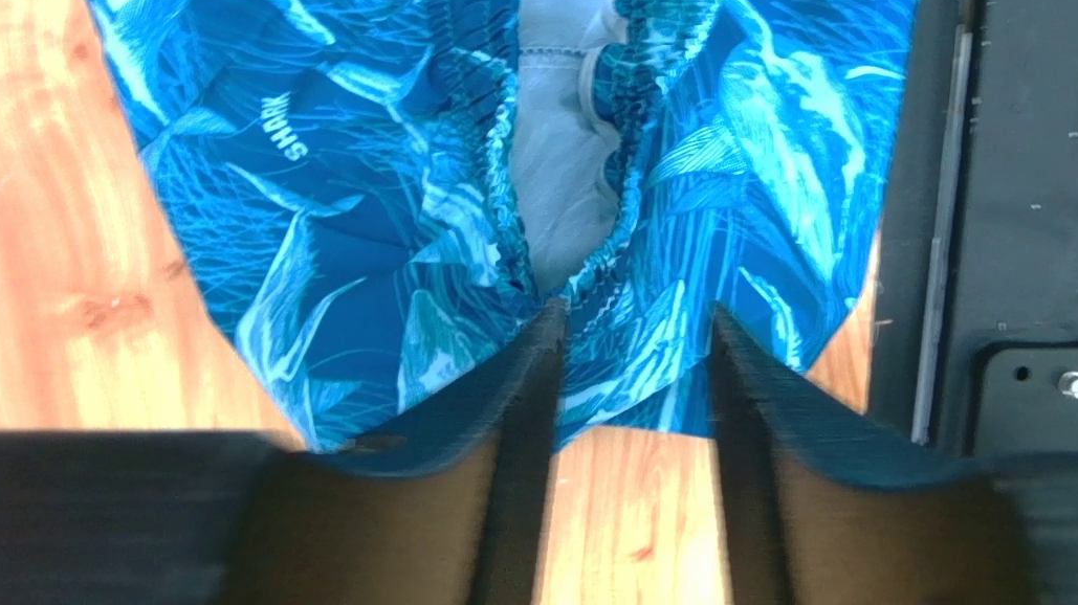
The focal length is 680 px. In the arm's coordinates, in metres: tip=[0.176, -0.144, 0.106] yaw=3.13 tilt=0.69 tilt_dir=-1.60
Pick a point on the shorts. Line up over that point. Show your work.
Shorts: pixel (309, 213)
Spot straight below the gripper: (635, 267)
Gap right in the image ≈ -0.105 m
Gap up in the image ≈ 0.012 m
Image right, in the arm's axes = (cos(yaw), sin(yaw)) = (cos(3.13), sin(3.13)) = (-1.000, 0.012)
Image up, in the arm's axes = (-sin(yaw), cos(yaw)) = (-0.012, -1.000)
Move = gap right × image right + gap up × image up = -0.105 × (-1.000, 0.012) + 0.012 × (-0.012, -1.000) = (0.105, -0.013) m
New position = tip + move = (0.176, -0.144) + (0.105, -0.013) = (0.281, -0.157) m
Distance to move = √(0.105² + (-0.013)²) = 0.106 m
Lined up before moving (within 0.02 m)? 0.106 ≥ 0.02, so no
